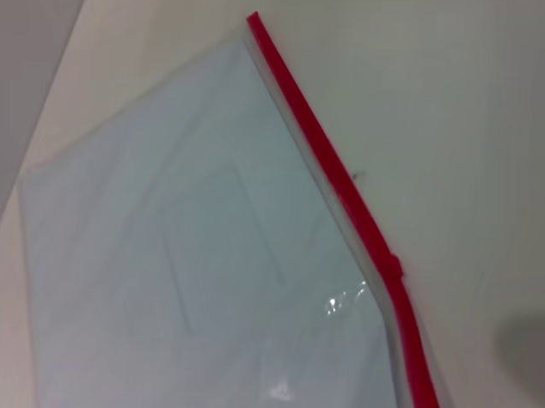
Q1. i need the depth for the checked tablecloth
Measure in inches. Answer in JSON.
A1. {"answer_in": null}

Q2. Find the zipper. Give the pixel, then the depth in inches. Answer in JSON.
A2. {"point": [342, 187], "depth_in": 10.8}

Q3. How far is point (x=305, y=116) from me, looking through this camera (inches)? Answer in JSON.
A3. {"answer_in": 11.8}

Q4. I want to know how far point (x=180, y=317) is from the camera. Measure in inches. Answer in JSON.
A4. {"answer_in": 12.1}

Q5. Next, the distance between the small red slider @ (x=393, y=266) and point (x=384, y=318). Measure in inches. Answer in JSON.
A5. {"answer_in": 0.9}

